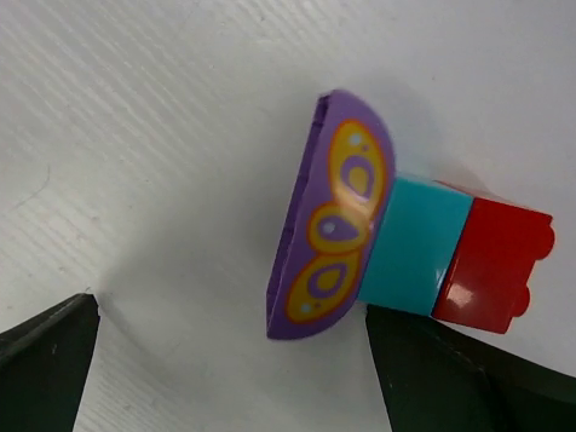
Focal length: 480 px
For a person standing opposite the camera and facing it, which side of the red brick at x=494, y=270 is the purple half-round brick at x=330, y=234 on from their point of view, left or right?
Right.

If the red brick at x=494, y=270 is pushed straight away from the purple half-round brick at x=330, y=234, which way does the red brick at x=494, y=270 slide in the image, left or right?
Right.

With 12 o'clock as straight ahead, which is closer to the direction of the light blue brick at x=415, y=259 for a viewer in front of the camera looking back at it: 9 o'clock or 3 o'clock?
9 o'clock.

Which image half, left or right, should the arm drop a lid in so it is on the other side from the light blue brick at x=415, y=259?
Left.

